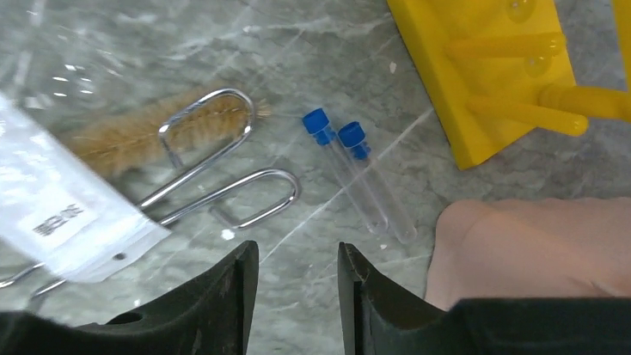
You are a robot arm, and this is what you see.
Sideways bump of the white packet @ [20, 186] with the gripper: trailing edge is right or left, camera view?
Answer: Right
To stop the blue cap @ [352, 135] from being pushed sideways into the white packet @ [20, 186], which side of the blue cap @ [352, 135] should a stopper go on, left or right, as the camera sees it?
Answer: Left
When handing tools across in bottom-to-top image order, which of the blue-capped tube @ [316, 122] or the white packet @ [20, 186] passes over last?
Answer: The blue-capped tube
